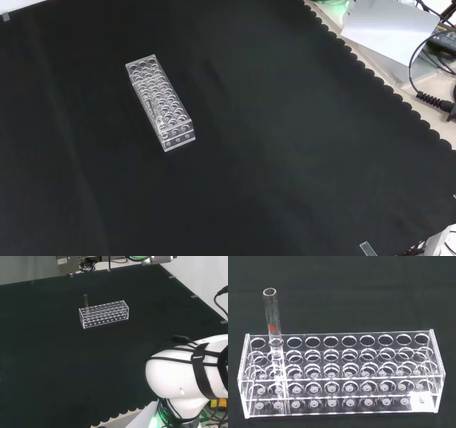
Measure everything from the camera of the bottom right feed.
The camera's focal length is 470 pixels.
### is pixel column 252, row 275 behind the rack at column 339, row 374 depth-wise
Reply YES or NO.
YES.

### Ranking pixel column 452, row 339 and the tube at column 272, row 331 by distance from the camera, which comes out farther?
Pixel column 452, row 339 is further.

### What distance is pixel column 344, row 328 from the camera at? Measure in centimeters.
It's about 73.2 cm away.

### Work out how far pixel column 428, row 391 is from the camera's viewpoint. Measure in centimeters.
That's 60.4 cm.

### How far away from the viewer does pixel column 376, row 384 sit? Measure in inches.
About 23.6 in from the camera.

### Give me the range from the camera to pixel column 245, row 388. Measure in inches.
Close to 22.8 in.

